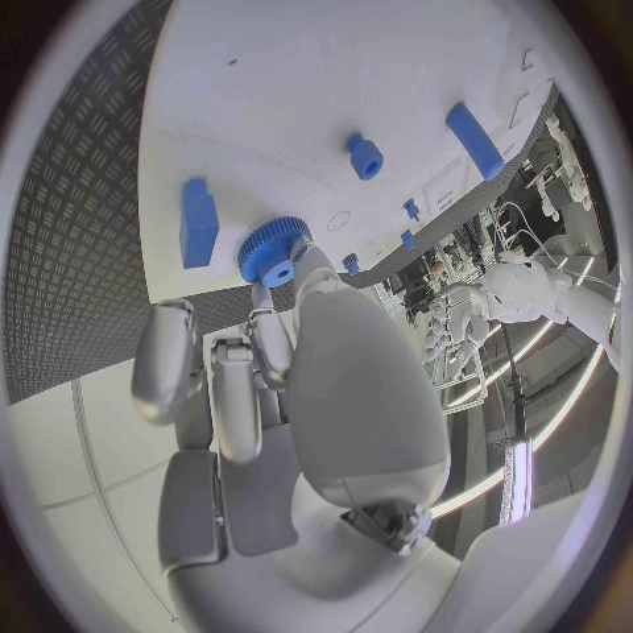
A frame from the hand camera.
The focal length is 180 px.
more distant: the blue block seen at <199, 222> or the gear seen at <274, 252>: The gear.
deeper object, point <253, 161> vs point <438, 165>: Point <438, 165>.
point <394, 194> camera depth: 15.2 centimetres.
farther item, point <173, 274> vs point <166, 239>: Point <173, 274>.
